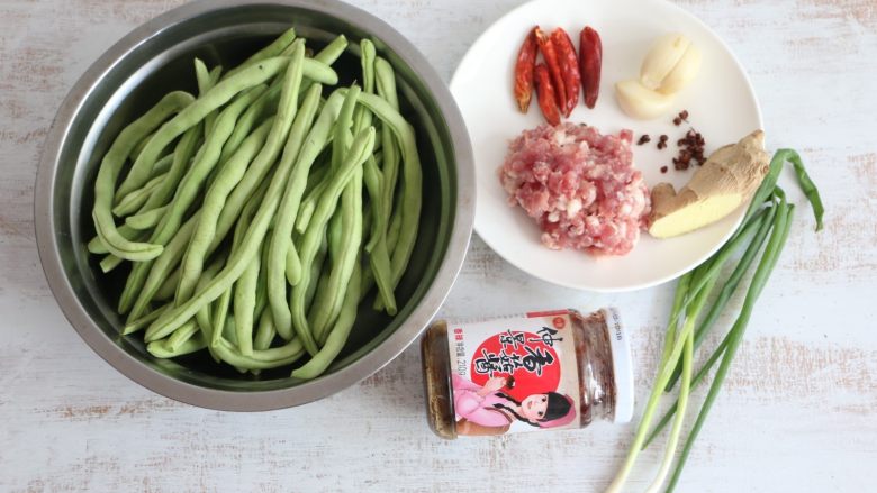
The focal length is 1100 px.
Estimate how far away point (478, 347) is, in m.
0.599
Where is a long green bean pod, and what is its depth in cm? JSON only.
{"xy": [256, 221], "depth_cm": 55.0}
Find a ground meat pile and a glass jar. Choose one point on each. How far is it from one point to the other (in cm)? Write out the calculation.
Ground meat pile: pixel (578, 188), depth ~ 63.1 cm
Glass jar: pixel (526, 373), depth ~ 59.3 cm
Offset across the image ~ 10.7 cm
Depth offset = 63.1 - 59.3 = 3.8 cm
Distance = sqrt(offset across the image**2 + depth offset**2) = sqrt(10.7**2 + 3.8**2) = 11.4 cm
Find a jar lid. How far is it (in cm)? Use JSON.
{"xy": [621, 366], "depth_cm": 59.1}
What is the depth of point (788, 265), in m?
0.682
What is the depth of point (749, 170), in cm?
63.6
